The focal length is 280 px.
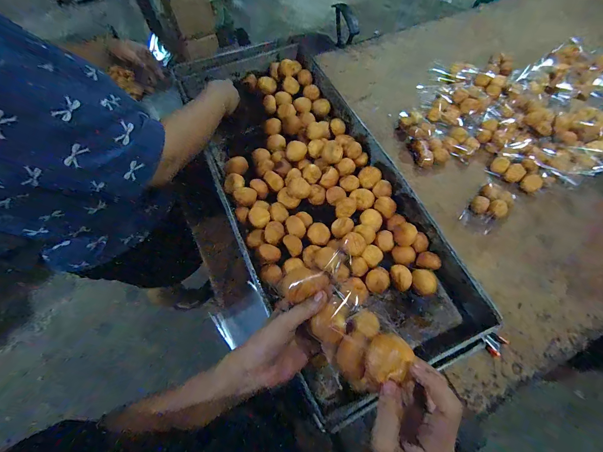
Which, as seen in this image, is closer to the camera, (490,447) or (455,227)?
(490,447)

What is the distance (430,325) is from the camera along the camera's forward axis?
53.7 centimetres

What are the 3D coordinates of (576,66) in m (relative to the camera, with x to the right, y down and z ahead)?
(1.037, -0.605, 1.065)

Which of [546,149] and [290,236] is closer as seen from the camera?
[290,236]

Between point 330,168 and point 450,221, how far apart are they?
0.391 meters

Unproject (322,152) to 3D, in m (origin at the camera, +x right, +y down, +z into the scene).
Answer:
(0.048, -0.166, 0.637)

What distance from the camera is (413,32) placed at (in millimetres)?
1151

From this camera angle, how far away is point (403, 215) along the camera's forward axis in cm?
60.3

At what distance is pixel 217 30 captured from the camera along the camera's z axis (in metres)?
1.879

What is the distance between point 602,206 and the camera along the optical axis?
771mm

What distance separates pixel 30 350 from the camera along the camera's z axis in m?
0.441

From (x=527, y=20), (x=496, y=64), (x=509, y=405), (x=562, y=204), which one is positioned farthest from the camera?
(x=527, y=20)

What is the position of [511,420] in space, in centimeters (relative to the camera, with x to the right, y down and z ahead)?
(43.7, 40.5, 58.8)

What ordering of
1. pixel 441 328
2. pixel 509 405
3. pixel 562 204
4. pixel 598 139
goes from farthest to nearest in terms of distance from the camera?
pixel 598 139 → pixel 562 204 → pixel 509 405 → pixel 441 328

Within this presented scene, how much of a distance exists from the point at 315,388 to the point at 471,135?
870mm

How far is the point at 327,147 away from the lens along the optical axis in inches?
24.77

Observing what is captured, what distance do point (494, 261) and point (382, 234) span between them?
0.347 metres

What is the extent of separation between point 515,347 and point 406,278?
1.160 feet

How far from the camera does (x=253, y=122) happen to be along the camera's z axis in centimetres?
81.8

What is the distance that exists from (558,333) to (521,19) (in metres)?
1.285

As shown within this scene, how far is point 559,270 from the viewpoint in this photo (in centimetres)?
69.6

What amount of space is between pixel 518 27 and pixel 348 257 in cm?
139.8
